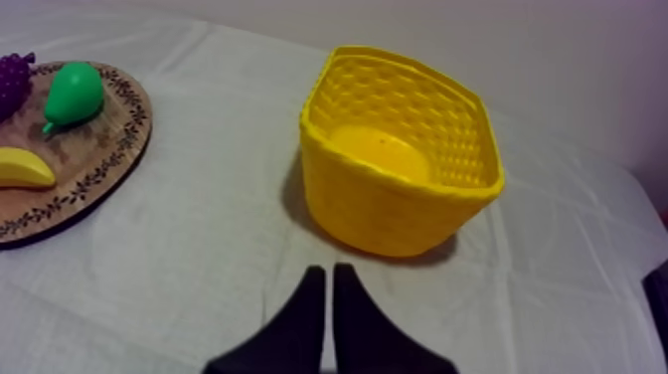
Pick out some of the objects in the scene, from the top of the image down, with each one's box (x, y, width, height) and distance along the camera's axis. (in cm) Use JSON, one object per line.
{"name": "yellow plastic basket", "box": [300, 46, 204, 211], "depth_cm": 46.6}
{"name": "green toy pear", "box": [43, 62, 60, 72], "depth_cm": 32.8}
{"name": "round wooden tray", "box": [0, 63, 152, 187], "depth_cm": 32.2}
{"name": "yellow toy banana", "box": [0, 147, 56, 41], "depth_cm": 26.1}

